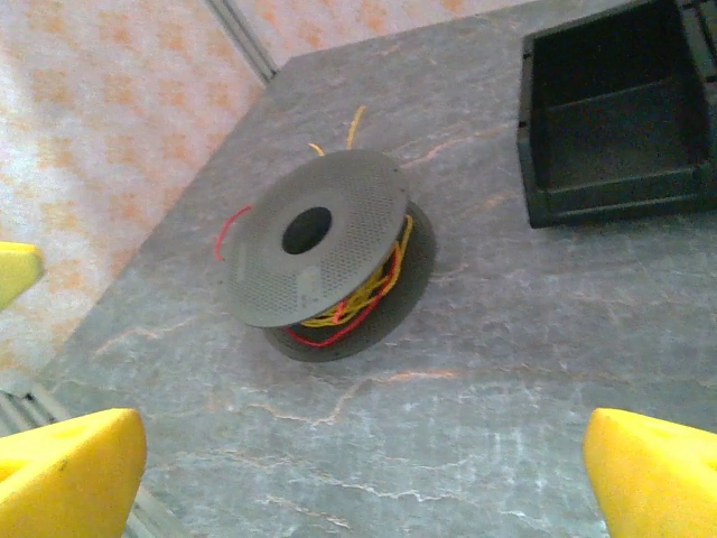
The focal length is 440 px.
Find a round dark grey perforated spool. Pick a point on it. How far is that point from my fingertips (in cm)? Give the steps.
Where the fingertips would meet: pixel (364, 430), depth: about 9.3 cm
Round dark grey perforated spool: pixel (280, 288), depth: about 36.4 cm
Ahead = object depth - fingertip depth = 36.4 - 9.3 = 27.1 cm
Right of the fingertips: about -6.9 cm
Down from the fingertips: about -1.6 cm
Straight-line distance = sqrt(ahead^2 + right^2 + down^2) = sqrt(27.1^2 + (-6.9)^2 + (-1.6)^2) = 28.0 cm
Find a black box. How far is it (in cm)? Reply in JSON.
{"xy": [618, 122], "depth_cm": 38.1}
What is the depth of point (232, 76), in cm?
86.1
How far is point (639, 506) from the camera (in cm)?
7.7
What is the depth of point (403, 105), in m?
0.566
